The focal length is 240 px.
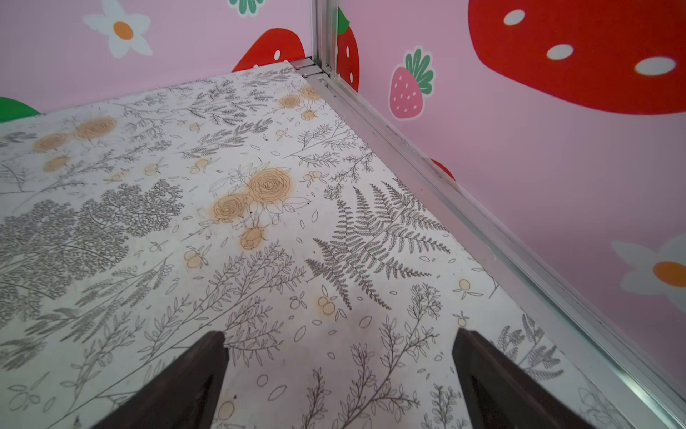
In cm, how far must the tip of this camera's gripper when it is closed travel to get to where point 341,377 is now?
7.2

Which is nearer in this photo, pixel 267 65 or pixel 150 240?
pixel 150 240

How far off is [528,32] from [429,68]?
0.101 meters

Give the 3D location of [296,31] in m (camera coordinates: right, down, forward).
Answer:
(-0.071, -0.280, 0.404)

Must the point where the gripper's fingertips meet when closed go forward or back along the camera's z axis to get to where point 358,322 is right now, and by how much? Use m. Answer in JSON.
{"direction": "forward", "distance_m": 0.074}

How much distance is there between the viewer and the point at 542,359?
16.0cm

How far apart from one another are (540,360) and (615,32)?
0.202m

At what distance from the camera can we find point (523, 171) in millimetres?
228

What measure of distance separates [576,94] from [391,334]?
0.696 feet

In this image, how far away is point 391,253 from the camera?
7.92 inches

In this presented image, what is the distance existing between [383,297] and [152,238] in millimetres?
194

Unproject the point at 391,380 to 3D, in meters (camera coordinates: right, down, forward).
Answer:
(0.033, 0.099, 0.150)

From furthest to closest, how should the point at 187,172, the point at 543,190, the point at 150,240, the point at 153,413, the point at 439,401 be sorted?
the point at 187,172 > the point at 543,190 > the point at 150,240 > the point at 439,401 > the point at 153,413

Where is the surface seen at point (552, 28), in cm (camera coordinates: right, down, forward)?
(15.7, -12.4, 17.6)

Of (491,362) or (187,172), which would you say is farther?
(187,172)

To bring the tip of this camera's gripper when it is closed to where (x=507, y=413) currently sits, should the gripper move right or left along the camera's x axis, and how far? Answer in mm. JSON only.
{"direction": "right", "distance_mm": 47}

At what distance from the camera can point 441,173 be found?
0.971ft

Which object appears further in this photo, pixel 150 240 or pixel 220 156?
pixel 220 156

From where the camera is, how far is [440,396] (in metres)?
0.146

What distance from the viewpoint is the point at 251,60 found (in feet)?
1.295

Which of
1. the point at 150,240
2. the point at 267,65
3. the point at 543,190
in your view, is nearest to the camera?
the point at 150,240

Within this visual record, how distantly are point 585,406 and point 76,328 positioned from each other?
1.072 feet

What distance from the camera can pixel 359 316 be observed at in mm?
172

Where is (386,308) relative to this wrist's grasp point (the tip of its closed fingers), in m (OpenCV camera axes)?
(0.035, 0.016, 0.081)

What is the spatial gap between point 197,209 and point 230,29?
0.284 m

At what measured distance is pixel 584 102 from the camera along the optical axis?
0.576ft

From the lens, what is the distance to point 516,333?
0.554 ft
